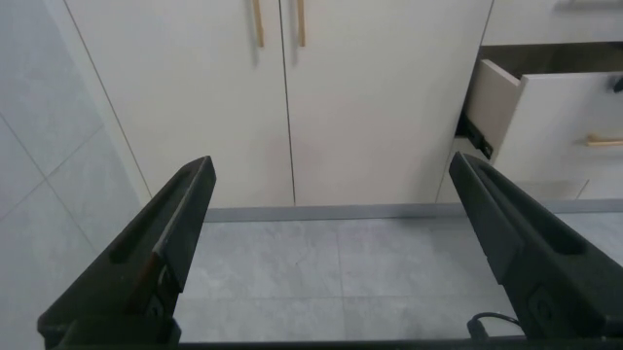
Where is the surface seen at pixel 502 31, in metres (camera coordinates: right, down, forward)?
(0.398, -0.308, 0.647)

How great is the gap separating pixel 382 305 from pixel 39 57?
0.902 meters

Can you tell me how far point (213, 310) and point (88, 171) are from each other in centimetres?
43.7

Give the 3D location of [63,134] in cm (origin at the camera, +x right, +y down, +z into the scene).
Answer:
(-48.4, -8.9, 61.3)

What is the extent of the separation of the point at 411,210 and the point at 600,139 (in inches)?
20.40

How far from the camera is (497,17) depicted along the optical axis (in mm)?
629

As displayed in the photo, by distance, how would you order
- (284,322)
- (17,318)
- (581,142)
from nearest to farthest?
(17,318) < (581,142) < (284,322)

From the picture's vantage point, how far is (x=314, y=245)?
969 millimetres

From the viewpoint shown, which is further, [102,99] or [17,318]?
[102,99]

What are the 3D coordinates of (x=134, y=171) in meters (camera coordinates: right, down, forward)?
(-0.464, -0.022, 0.830)

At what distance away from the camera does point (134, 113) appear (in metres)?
0.731

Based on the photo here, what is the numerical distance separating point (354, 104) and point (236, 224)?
560 mm

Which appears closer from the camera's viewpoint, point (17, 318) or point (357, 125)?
point (17, 318)

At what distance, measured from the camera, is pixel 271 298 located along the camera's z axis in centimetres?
82.3

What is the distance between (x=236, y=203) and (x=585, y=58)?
924 millimetres

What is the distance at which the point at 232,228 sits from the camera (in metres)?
1.020

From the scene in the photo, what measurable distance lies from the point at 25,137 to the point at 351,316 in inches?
30.03

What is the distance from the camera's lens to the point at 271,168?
85.5 cm

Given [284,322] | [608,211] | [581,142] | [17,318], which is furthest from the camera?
[608,211]

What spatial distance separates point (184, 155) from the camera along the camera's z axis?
810mm

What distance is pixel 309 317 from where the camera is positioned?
784mm

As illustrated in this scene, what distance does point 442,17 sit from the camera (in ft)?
2.054

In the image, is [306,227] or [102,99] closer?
[102,99]
